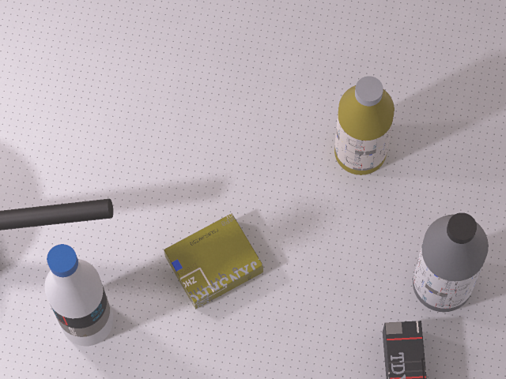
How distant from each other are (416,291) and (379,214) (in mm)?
106

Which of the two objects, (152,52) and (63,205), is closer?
(63,205)

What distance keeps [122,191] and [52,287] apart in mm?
242

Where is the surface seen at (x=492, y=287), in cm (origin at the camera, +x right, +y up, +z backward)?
(27.6, -11.3, -179.2)

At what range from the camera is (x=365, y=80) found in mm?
1691

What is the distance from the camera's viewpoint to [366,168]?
182.4 cm

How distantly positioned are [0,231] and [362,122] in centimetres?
44.8

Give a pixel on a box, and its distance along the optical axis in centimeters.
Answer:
[213,260], 177.8 centimeters

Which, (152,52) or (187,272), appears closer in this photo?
(187,272)

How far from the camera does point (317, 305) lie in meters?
1.787

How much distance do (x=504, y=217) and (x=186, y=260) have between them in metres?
0.377

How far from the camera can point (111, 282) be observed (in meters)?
1.800

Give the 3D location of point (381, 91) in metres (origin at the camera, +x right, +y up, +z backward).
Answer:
(0.139, 0.106, -1.685)

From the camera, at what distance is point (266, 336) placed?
5.823 feet

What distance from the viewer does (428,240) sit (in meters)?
1.659

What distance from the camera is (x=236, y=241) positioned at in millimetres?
1786

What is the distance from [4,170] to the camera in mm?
1851

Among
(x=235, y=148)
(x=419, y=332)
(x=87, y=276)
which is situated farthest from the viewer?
(x=235, y=148)
